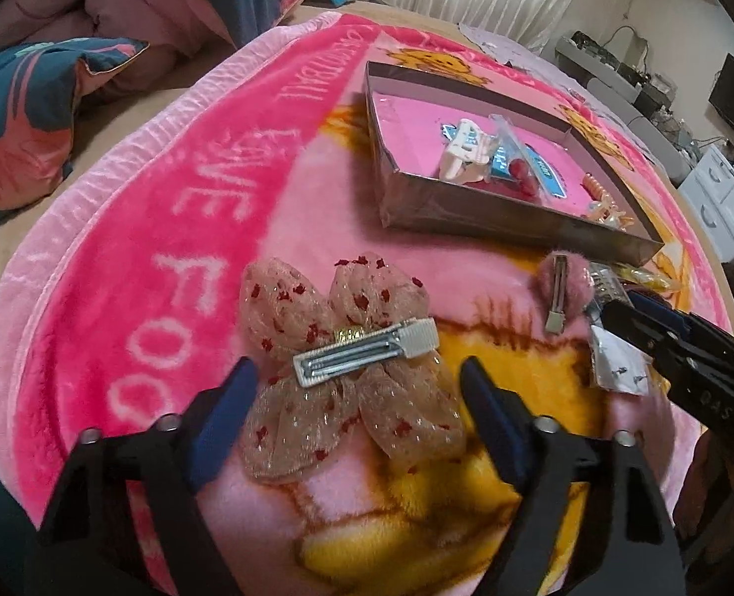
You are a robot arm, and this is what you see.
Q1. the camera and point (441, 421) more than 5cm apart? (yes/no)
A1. yes

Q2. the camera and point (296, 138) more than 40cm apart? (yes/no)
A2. no

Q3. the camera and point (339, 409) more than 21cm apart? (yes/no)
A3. no

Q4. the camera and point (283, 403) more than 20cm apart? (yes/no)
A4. no

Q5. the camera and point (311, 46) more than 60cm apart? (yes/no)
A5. no

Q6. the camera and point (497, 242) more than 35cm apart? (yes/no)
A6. no

